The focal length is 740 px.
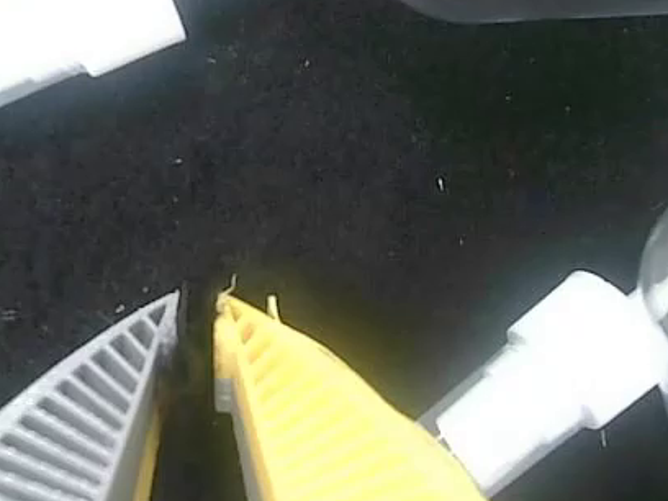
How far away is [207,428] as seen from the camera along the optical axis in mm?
131

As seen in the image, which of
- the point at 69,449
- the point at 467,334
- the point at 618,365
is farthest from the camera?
the point at 467,334

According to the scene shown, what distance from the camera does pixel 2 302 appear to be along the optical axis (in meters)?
0.126

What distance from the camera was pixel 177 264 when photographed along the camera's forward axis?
0.133m

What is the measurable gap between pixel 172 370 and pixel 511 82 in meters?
0.083

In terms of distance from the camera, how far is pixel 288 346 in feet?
0.388

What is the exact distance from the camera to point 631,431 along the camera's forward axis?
15.1 cm

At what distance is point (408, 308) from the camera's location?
142 millimetres

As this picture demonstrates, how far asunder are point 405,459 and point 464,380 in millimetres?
40

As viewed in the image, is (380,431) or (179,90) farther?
(179,90)

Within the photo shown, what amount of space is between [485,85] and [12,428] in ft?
0.334

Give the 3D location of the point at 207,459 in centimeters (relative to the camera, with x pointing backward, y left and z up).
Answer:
(-13.3, 2.3, -3.7)

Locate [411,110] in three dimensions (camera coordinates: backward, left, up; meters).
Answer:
(-0.141, -0.015, 0.026)

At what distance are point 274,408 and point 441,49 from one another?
76mm

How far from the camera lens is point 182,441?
131 mm

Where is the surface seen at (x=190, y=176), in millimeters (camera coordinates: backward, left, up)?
(-133, 26, 13)

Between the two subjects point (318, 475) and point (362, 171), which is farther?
point (362, 171)

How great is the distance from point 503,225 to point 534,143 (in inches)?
0.67

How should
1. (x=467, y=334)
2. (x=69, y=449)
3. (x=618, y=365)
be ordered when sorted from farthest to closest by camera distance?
(x=467, y=334)
(x=618, y=365)
(x=69, y=449)

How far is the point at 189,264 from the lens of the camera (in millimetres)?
133

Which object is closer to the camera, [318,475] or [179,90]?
[318,475]

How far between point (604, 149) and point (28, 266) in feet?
0.362

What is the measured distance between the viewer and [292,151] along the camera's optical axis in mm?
137
